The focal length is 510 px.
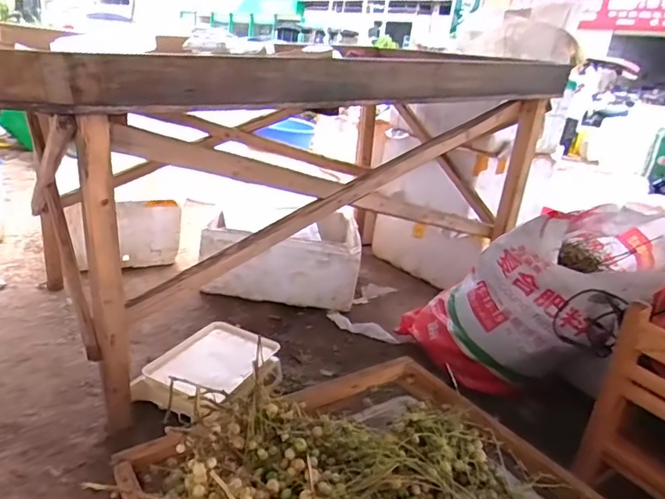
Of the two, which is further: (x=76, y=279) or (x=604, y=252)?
(x=604, y=252)

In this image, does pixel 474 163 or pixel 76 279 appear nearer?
pixel 76 279

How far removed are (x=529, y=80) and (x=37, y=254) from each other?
5.631ft

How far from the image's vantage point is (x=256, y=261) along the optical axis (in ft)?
5.78

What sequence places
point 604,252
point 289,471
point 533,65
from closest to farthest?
point 289,471
point 533,65
point 604,252

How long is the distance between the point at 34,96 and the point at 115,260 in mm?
328

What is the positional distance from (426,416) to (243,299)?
3.769ft

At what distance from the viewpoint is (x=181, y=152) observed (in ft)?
3.53

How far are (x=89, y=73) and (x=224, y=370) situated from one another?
72.2 centimetres

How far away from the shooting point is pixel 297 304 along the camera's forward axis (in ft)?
5.97

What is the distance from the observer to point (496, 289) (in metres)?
1.35

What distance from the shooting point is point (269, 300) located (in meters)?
1.81

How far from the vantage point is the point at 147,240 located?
1.87 metres

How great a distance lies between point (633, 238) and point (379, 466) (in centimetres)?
111.8

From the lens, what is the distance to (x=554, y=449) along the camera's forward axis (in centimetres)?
144.0

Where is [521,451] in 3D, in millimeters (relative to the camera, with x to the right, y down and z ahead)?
(296, 317, 818)

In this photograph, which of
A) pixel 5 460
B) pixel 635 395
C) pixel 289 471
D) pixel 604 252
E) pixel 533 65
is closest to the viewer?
pixel 289 471

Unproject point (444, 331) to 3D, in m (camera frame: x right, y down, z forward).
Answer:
(0.322, 0.238, 1.494)

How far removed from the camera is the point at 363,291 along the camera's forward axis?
198.1cm

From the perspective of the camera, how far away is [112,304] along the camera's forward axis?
3.299 feet

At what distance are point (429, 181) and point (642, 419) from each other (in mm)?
1179

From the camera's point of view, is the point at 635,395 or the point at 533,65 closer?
the point at 635,395

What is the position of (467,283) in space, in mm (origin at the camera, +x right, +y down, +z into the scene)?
(377, 96, 1449)
